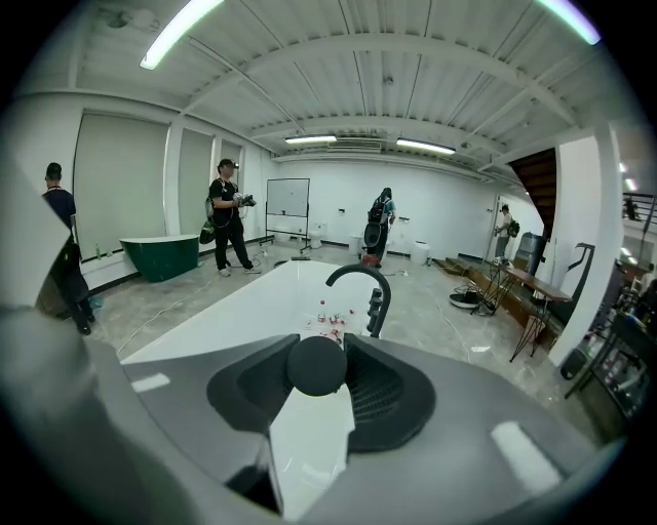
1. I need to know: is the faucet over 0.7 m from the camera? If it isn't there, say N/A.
Nope
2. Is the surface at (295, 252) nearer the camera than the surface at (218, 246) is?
Nope
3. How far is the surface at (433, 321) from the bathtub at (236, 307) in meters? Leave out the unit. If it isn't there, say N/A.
1.94
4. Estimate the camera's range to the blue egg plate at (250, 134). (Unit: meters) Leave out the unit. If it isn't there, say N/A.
N/A
